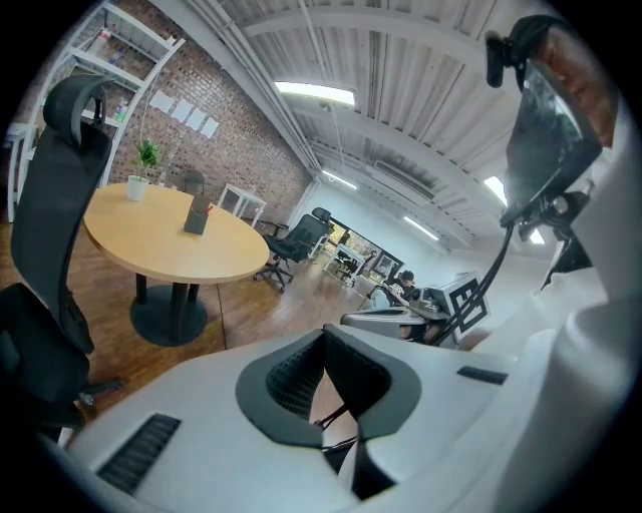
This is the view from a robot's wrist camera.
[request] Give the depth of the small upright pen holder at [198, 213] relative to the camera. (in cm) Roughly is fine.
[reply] about 55 centimetres
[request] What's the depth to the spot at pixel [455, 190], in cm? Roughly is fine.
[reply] about 219 centimetres
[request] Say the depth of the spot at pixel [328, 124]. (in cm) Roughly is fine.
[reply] about 260 centimetres
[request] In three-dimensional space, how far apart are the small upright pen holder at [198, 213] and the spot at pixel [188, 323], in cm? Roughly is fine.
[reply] about 80 centimetres
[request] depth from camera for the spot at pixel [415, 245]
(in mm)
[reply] about 4495 millimetres
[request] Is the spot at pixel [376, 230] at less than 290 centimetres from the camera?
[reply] no
